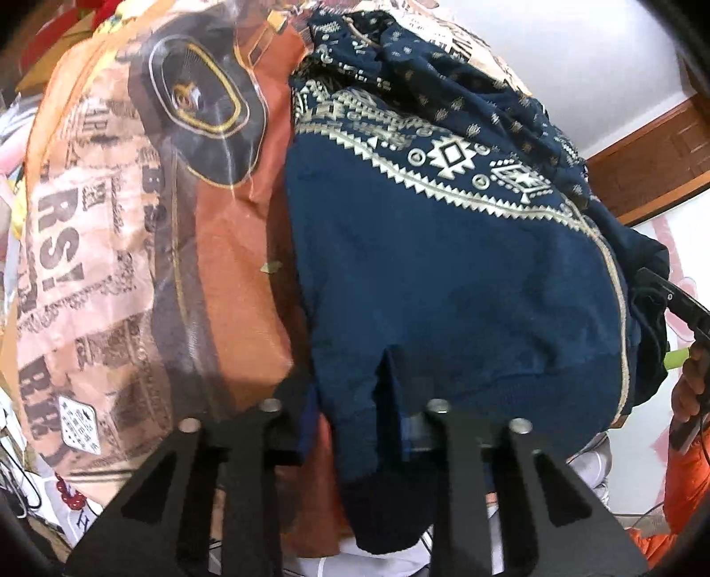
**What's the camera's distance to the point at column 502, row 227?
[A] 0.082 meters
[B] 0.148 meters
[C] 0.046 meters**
B

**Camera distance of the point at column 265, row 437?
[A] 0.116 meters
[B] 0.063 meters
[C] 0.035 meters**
B

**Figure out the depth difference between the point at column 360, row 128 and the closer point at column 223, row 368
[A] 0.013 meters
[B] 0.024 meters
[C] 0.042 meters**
C

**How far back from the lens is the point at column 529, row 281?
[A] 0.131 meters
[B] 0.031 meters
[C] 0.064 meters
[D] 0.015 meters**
A

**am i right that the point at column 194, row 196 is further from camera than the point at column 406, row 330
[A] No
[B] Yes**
B

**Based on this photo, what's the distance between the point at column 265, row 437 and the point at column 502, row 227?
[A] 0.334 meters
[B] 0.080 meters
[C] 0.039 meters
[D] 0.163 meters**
D

